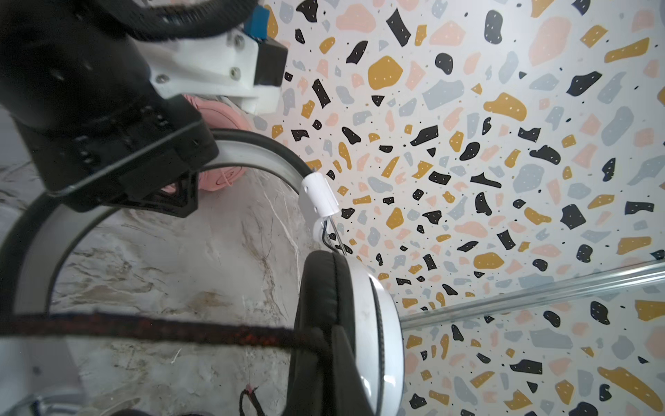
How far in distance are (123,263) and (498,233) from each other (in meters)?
0.720

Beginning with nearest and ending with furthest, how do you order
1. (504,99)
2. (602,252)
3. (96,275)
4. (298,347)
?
(298,347)
(96,275)
(504,99)
(602,252)

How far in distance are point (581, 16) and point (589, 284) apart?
51.8 centimetres

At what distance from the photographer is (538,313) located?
57.8 cm

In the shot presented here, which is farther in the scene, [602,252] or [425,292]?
[425,292]

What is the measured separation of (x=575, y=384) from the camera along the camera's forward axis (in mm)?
461

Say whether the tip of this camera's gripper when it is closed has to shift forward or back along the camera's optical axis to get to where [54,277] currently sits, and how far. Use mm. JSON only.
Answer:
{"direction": "forward", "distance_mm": 32}

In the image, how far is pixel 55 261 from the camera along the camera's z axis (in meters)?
0.124

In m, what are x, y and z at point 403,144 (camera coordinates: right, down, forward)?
(0.171, -0.129, 0.523)

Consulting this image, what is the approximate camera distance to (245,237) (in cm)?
45.2

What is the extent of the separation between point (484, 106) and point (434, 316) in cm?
56.2

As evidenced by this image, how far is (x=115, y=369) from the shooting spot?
256mm

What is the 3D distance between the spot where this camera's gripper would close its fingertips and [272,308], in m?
0.379

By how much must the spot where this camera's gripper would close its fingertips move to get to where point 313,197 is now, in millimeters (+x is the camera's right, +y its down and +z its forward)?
(-8, -56, 61)

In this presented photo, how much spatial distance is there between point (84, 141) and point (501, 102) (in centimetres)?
57.1

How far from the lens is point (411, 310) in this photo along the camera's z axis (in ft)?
2.475

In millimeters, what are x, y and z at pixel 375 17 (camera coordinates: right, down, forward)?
(89, -323, 428)

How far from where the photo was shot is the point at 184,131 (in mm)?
112

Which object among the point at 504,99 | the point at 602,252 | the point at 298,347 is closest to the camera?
the point at 298,347

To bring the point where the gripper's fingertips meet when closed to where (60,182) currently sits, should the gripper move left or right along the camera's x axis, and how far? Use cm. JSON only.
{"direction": "left", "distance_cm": 10.4}

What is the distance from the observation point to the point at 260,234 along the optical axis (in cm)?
48.5

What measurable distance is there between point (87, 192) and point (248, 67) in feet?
0.356

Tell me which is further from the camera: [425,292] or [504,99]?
[425,292]

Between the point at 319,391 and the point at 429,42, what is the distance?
1.710 feet

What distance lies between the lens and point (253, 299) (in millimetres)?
416

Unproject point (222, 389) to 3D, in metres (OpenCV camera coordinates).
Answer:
(-0.145, 0.240, 0.325)

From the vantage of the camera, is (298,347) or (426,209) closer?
(298,347)
